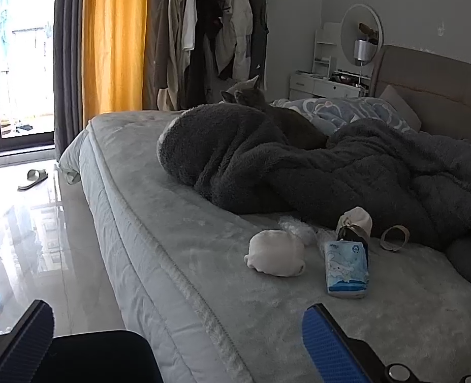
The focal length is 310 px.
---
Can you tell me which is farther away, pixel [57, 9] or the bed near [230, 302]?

pixel [57, 9]

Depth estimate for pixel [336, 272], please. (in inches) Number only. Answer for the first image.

14.5

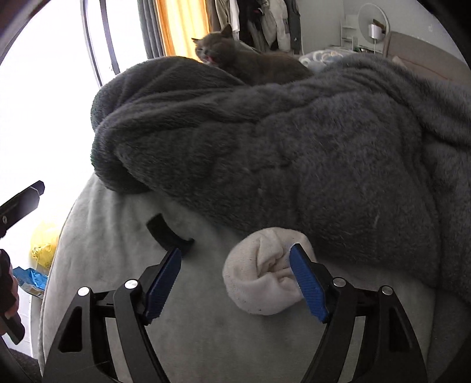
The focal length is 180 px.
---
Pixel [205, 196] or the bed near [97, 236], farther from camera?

bed near [97, 236]

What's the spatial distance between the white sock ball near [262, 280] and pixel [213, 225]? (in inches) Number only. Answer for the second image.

3.8

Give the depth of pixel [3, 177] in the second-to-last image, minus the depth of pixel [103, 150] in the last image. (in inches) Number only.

56.5

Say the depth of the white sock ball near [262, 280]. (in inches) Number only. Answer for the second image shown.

3.7

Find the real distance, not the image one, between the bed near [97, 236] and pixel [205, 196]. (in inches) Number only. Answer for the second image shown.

6.4

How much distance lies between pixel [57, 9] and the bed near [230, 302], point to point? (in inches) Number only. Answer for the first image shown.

77.9

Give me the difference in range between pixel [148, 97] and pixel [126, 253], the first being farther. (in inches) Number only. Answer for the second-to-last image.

58.9

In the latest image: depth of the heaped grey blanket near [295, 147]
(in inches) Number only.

5.3

